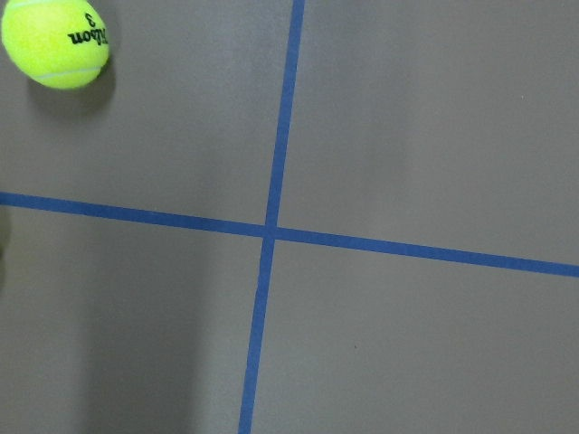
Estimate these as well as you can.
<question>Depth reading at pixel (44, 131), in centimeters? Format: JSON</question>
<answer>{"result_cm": 33.2}</answer>
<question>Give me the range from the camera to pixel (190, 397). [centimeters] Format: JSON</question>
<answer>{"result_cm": 33.2}</answer>
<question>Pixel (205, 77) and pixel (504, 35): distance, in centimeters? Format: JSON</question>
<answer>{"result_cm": 26.1}</answer>
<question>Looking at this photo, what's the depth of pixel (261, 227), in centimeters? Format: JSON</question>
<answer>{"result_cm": 34.2}</answer>
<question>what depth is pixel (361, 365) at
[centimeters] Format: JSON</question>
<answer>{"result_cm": 34.3}</answer>
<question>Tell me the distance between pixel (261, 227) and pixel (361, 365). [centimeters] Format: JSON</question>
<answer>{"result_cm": 14.1}</answer>
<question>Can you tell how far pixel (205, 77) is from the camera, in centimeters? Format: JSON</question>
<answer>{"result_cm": 34.3}</answer>
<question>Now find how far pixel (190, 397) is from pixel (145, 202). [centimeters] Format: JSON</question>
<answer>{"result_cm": 16.0}</answer>
